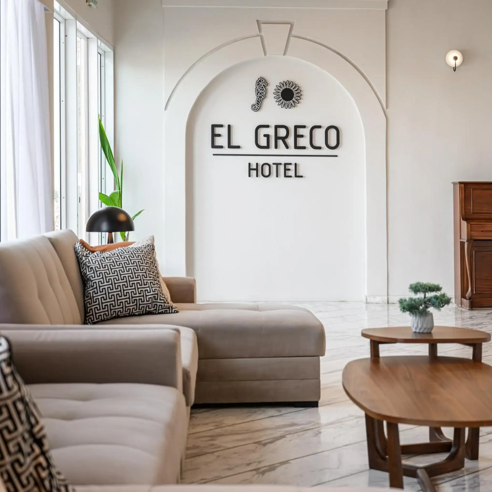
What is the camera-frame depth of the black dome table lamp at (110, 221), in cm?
423.4
